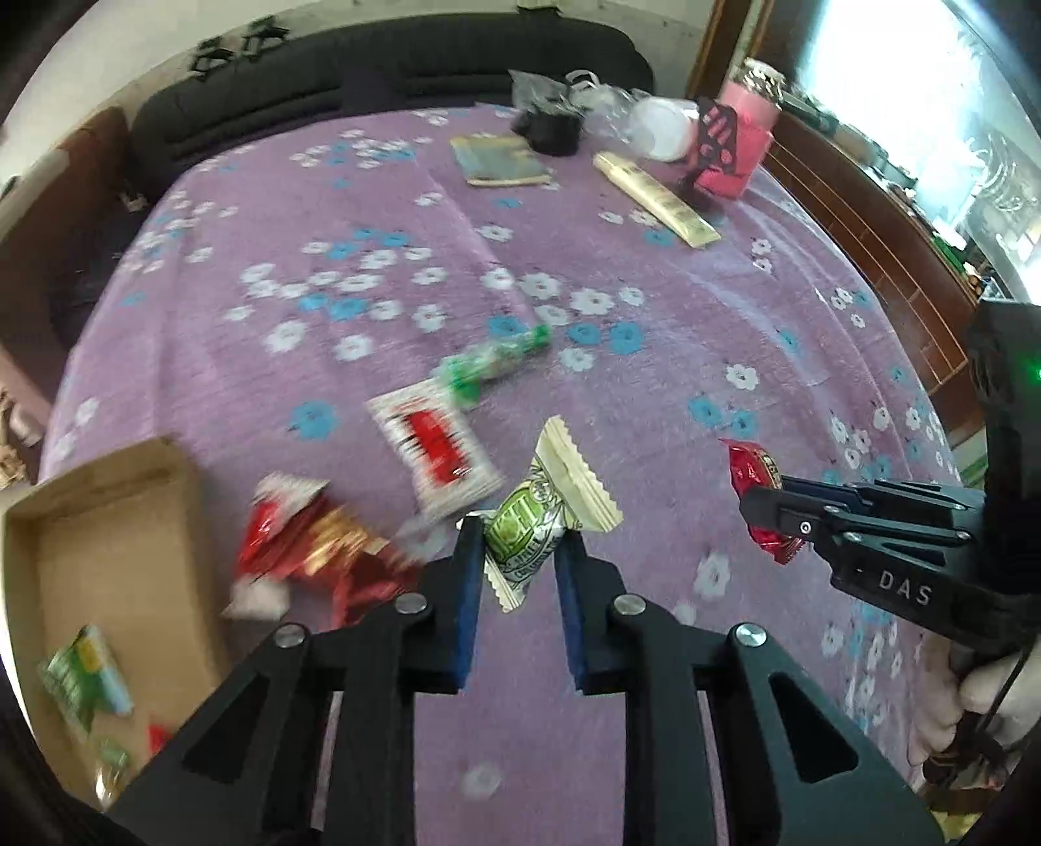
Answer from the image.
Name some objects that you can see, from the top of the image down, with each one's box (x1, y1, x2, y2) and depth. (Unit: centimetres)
clear plastic packet: [565, 70, 649, 145]; 33.9 cm
white plastic cup: [628, 97, 698, 162]; 33.6 cm
black cylindrical object: [513, 104, 584, 156]; 33.2 cm
yellow tube: [593, 152, 721, 248]; 31.3 cm
green wrapped candy: [435, 324, 551, 409]; 20.3 cm
green wrapped candy: [485, 416, 623, 612]; 10.7 cm

